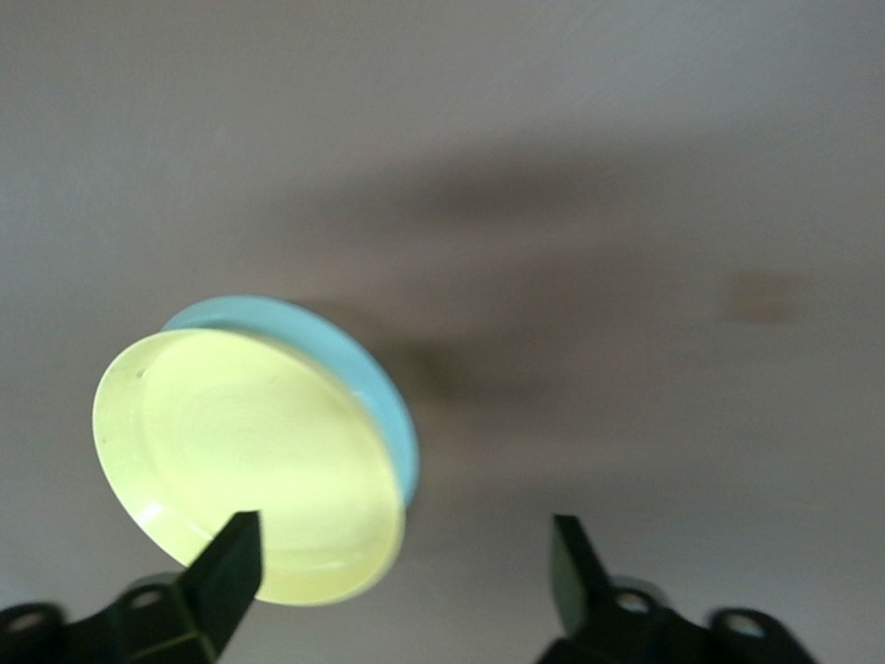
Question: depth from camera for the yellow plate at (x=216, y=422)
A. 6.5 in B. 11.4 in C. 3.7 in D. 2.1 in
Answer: B

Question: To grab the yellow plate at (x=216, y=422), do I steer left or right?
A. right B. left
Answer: B

